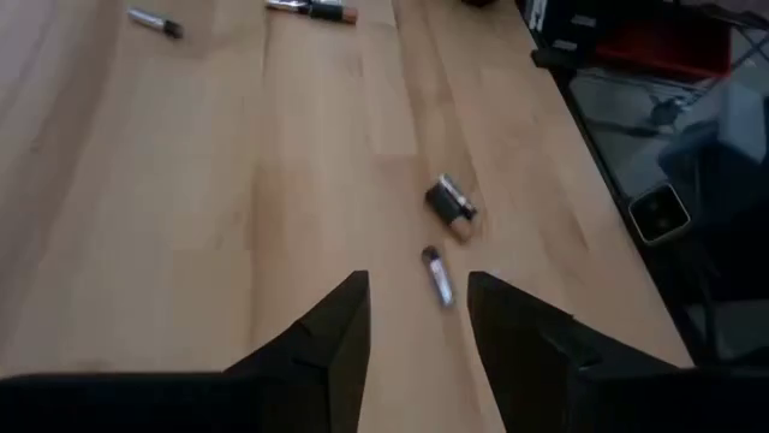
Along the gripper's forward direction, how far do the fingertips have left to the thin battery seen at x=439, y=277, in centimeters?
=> ~15cm.
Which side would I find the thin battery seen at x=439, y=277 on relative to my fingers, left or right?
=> Right.
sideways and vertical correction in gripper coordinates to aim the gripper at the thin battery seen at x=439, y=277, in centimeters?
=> Right by 3cm, then down by 8cm.
